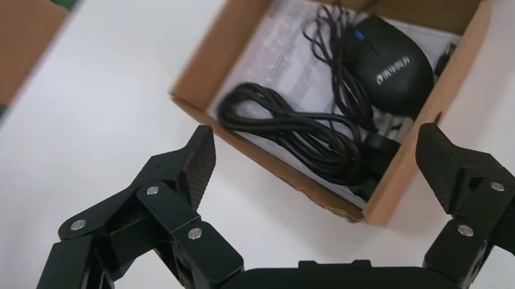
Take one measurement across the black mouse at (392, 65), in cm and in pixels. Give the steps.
Real size ≈ 5.0 cm
Endpoints: (362, 85), (420, 48)
Apparent size = √((420 - 362)² + (85 - 48)²) = 69 px
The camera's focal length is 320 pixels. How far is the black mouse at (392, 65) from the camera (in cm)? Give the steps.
Depth = focal length × real size / apparent size = 320 × 5.0 / 69 = 23.2 cm
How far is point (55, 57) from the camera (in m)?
0.573
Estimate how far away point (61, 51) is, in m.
0.569
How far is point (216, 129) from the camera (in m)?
0.316
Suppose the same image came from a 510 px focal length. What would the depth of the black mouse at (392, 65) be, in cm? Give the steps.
Depth = focal length × real size / apparent size = 510 × 5.0 / 69 = 37.0 cm
